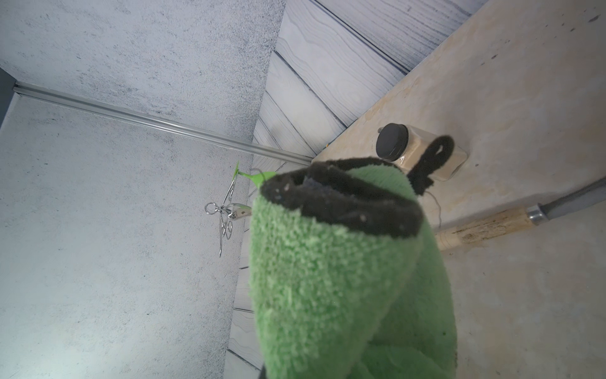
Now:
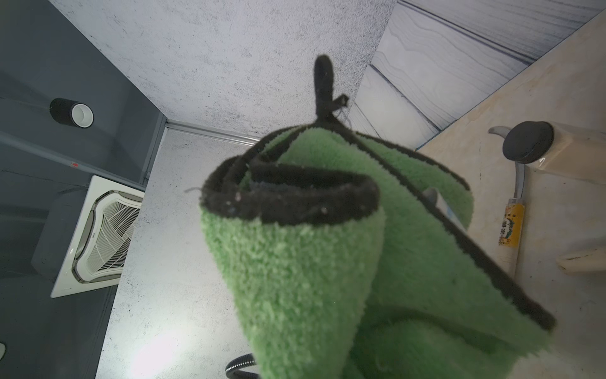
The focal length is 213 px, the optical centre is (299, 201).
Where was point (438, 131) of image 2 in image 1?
[345, 127]
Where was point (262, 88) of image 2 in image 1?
[154, 58]
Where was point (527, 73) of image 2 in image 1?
[403, 82]
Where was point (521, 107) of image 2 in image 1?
[399, 111]
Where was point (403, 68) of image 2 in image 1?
[307, 60]
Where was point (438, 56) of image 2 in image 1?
[336, 53]
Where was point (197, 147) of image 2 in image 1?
[72, 124]
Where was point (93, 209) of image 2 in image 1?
out of view
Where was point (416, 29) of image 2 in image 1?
[313, 20]
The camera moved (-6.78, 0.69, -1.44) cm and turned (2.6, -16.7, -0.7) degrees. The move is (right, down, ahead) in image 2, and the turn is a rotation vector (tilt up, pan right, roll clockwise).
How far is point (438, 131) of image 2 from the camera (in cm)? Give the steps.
Match in image 1: (345, 127)
Lens distortion: small
With the camera's turn undone = (345, 127) rotated by (-2.6, 16.7, 0.7) degrees = (416, 131)
Shift in x = 416 − 438 = -22 px
Pixels from centre = 416 − 299 = 117 px
Depth = (focal length × move right − pixels from centre × move ahead) ÷ shift = (213 × (-6.78) − 117 × (-1.44)) ÷ (-22) = (-1444.14 − (-168.48)) ÷ (-22) = -1275.66 ÷ (-22) = 58.0 cm
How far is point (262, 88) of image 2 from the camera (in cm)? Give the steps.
Match in image 1: (154, 58)
Lens distortion: small, but non-square pixels can throw off triangulation
Depth by eye ≈ 57.0 cm
